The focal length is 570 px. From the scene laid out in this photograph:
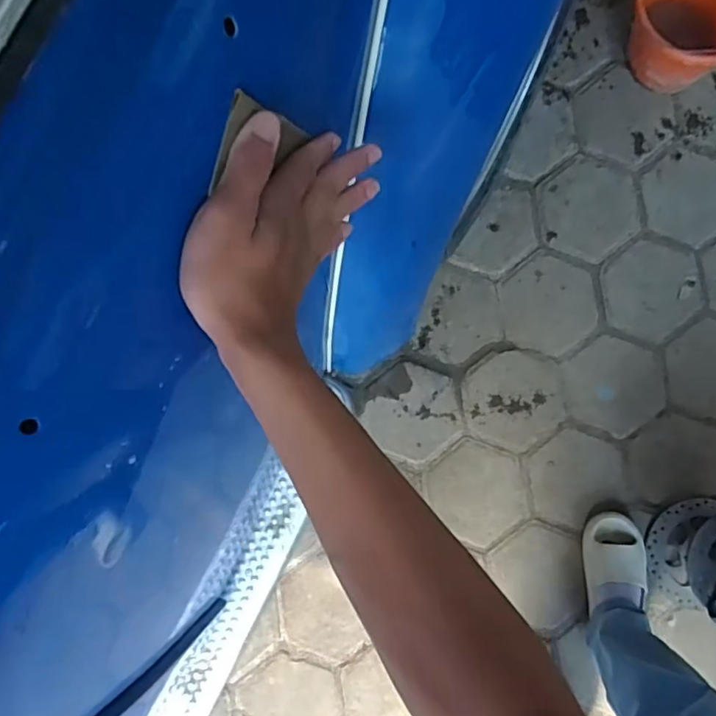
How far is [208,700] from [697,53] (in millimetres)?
1356

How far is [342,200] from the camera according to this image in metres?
0.40

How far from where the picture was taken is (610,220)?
3.698 feet

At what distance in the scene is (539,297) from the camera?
112.5cm

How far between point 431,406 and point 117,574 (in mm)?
635

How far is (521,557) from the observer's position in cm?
104.1

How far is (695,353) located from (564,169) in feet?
1.46

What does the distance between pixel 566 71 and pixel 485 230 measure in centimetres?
35.3

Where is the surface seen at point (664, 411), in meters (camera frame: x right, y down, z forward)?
(0.593, 0.103, 1.052)

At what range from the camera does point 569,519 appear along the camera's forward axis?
104.2 centimetres

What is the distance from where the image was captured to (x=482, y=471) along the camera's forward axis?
42.58 inches

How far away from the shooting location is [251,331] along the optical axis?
1.005 ft

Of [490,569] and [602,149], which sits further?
[602,149]

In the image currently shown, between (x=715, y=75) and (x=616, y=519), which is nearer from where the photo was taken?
(x=616, y=519)

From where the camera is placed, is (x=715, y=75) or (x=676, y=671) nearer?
(x=676, y=671)

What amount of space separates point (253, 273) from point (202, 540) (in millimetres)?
560

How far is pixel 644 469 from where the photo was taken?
1.04 meters

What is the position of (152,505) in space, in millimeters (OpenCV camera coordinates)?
(-243, 179, 695)

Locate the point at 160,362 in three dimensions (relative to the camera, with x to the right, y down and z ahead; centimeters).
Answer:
(-11.0, 0.4, 33.8)

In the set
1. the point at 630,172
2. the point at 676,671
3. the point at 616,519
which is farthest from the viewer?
the point at 630,172

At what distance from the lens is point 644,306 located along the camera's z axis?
109.8cm

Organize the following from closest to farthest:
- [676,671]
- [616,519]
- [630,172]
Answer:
[676,671] → [616,519] → [630,172]

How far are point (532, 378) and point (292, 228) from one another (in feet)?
2.77
